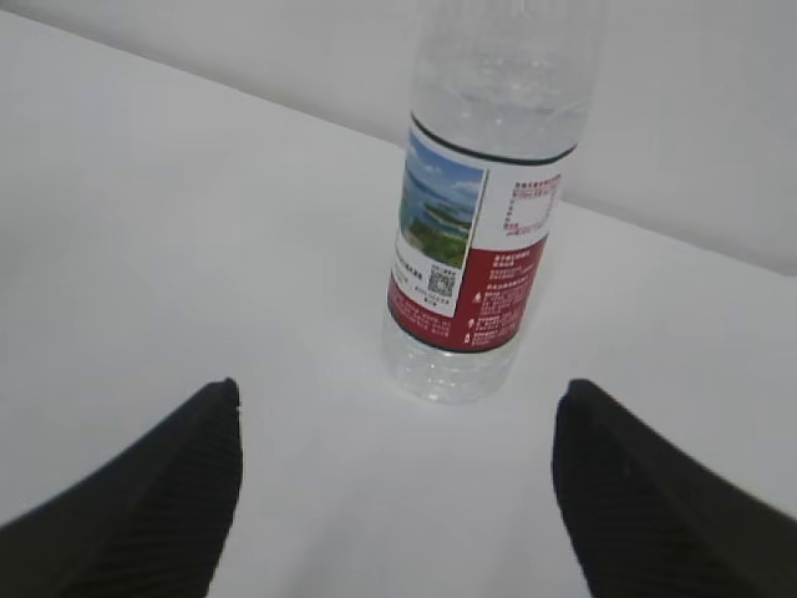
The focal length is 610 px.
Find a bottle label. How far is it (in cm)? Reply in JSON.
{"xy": [475, 217], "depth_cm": 22.1}
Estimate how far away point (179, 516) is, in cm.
8.7
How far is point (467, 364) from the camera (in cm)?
26.6
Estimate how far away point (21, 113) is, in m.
0.454
